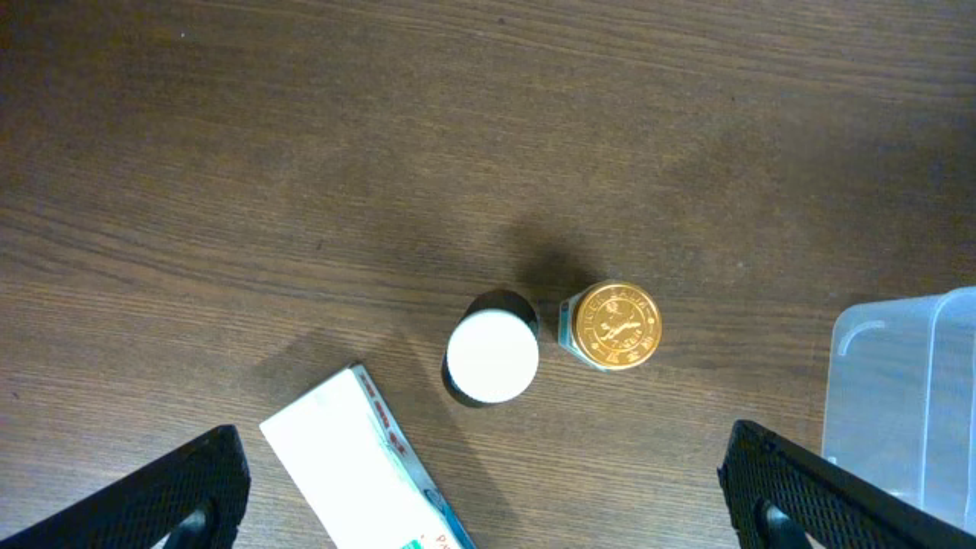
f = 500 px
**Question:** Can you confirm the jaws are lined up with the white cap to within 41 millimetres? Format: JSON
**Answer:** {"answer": true}

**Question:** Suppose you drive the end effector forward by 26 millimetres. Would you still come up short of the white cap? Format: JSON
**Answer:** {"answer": true}

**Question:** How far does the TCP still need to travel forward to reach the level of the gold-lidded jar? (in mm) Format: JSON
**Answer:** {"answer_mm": 117}

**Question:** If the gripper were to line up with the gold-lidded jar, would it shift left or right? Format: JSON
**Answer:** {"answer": "right"}

